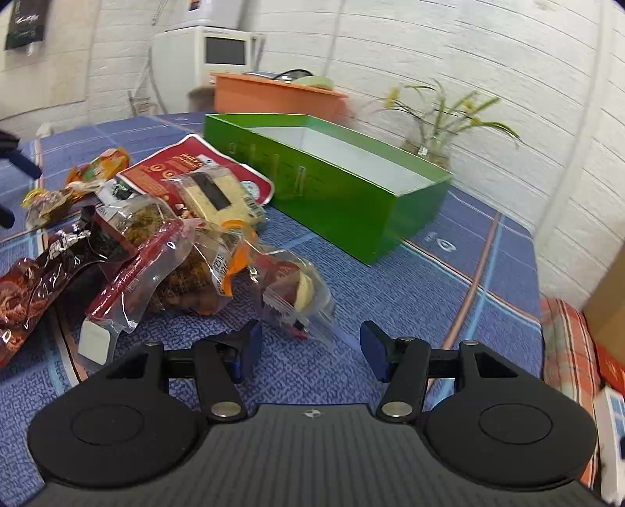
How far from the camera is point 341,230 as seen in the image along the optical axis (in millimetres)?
256

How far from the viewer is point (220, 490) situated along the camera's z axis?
1.31 inches

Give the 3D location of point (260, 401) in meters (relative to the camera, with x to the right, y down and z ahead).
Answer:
(-0.027, 0.076, 0.133)

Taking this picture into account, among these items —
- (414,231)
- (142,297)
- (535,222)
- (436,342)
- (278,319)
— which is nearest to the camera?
(142,297)

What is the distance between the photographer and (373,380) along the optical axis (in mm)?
158

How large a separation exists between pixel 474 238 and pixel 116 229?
0.420m

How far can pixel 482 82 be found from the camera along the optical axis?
0.477 meters

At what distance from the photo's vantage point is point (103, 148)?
0.367m

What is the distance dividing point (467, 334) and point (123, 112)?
1.385 metres

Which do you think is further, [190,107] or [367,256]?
[190,107]

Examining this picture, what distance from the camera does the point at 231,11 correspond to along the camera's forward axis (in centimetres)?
68.6

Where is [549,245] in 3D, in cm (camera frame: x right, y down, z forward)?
(52.7, -1.9, 49.5)

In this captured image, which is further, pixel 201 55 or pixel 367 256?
pixel 201 55

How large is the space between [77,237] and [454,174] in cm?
68.5

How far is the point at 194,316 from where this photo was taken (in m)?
0.167

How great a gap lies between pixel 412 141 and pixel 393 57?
0.262 metres

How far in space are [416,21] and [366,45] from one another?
15.3cm

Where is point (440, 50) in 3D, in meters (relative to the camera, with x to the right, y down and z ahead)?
(0.292, -0.469, 0.502)

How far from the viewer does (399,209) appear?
0.231 metres

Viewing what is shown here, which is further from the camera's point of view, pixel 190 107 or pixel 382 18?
pixel 190 107

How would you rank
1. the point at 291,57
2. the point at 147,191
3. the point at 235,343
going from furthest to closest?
the point at 291,57 → the point at 147,191 → the point at 235,343

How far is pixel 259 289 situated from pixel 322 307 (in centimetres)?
3.6

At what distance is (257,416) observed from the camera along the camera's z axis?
54 mm
